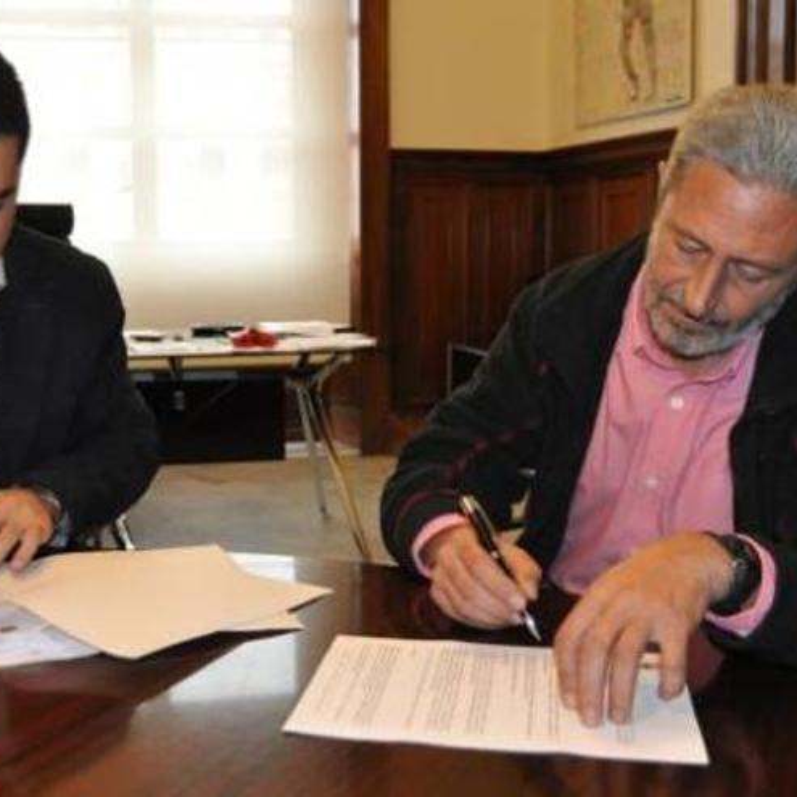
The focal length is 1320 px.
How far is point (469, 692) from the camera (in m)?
1.041
